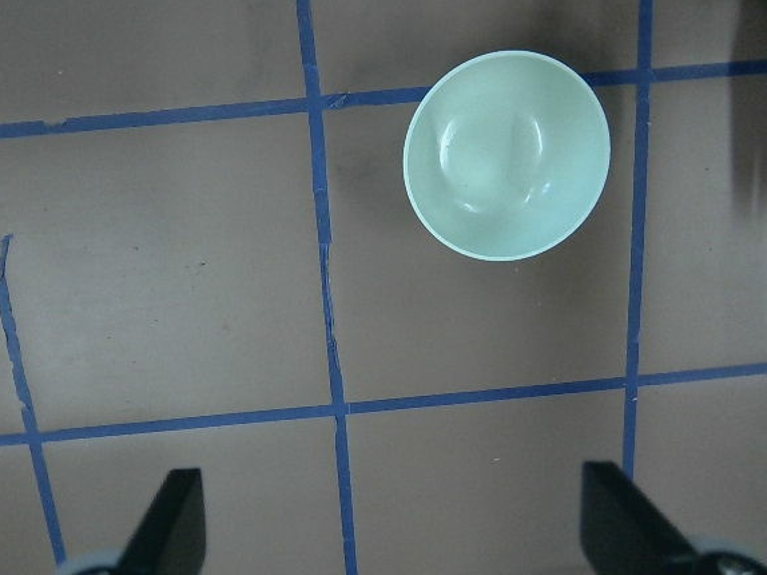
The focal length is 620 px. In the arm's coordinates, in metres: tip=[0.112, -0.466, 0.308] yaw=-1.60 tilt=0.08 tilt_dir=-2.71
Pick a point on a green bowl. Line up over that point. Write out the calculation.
Green bowl: at (507, 141)
Where the gripper would land: (344, 256)
Error right in the image: about 0.120 m
Error up in the image: about 0.083 m
Image right, in the arm's axes = (cos(yaw), sin(yaw)) = (cos(-1.60), sin(-1.60)) = (-0.029, -1.000)
Image up, in the arm's axes = (-sin(yaw), cos(yaw)) = (1.000, -0.029)
Move = error right * image right + error up * image up = 0.120 * (-0.029, -1.000) + 0.083 * (1.000, -0.029) = (0.080, -0.122) m
New position = tip + move = (0.112, -0.466) + (0.080, -0.122) = (0.192, -0.588) m
Distance to move = sqrt(0.080^2 + (-0.122)^2) = 0.146 m
Lined up before moving (within 0.02 m)? 0.146 >= 0.02, so no
